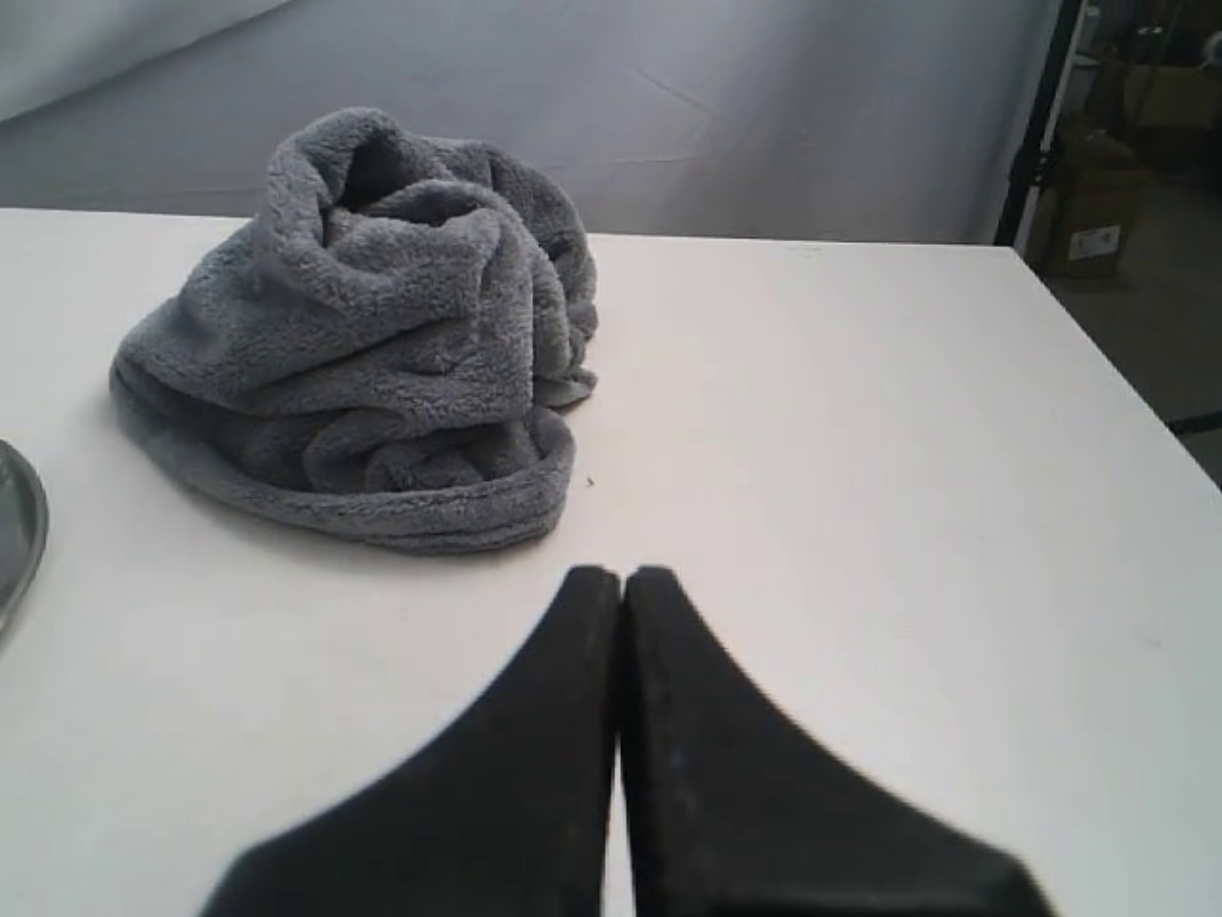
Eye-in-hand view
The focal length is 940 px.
The breadth of the towel at (358, 371) is about 19 cm.
